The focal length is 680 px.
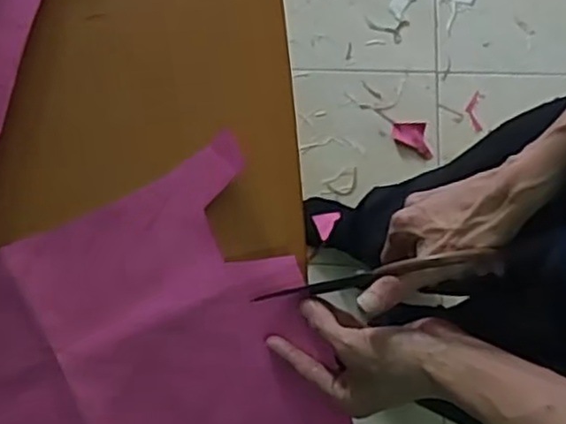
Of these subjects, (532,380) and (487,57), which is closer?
(532,380)

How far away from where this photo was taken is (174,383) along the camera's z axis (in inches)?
23.07

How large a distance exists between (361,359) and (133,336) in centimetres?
20.6

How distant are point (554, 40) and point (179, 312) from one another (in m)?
1.196

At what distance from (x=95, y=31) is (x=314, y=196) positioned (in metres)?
0.779

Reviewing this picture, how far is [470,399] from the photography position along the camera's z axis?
1.504 feet

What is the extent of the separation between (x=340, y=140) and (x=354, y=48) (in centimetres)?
20.7

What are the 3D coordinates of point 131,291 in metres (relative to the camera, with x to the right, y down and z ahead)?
(-0.136, 0.072, 0.599)

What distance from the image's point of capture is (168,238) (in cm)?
61.5

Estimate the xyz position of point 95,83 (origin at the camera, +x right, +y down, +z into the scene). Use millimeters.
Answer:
(-182, -125, 653)

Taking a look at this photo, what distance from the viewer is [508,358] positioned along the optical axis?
1.565 feet

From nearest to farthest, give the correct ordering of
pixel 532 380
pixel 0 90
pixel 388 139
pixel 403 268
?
pixel 532 380 → pixel 403 268 → pixel 0 90 → pixel 388 139

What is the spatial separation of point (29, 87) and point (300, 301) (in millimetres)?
337

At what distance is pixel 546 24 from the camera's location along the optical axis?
1.501 metres

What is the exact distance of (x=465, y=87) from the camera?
1466 mm

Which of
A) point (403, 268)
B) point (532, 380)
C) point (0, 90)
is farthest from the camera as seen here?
point (0, 90)

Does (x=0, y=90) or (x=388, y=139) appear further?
(x=388, y=139)

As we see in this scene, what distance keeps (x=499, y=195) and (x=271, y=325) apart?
0.211m

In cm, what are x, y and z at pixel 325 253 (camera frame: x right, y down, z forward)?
(8.1, 8.4, 135.7)

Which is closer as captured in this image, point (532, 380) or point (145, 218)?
point (532, 380)

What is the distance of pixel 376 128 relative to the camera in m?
1.430

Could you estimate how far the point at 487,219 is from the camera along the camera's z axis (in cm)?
49.5

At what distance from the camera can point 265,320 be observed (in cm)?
57.8
